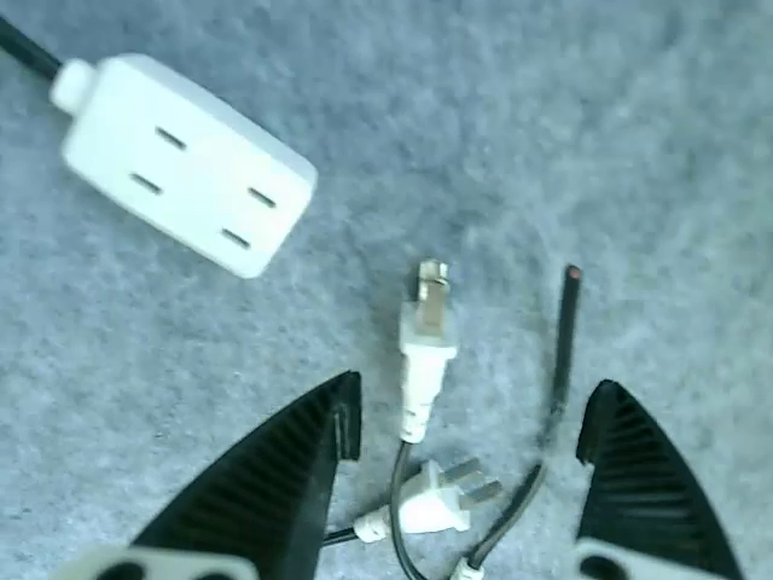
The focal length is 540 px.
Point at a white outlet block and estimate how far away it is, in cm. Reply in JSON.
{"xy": [182, 163], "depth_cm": 12.0}
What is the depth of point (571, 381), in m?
0.168
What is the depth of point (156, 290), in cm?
15.9
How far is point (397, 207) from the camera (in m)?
0.144
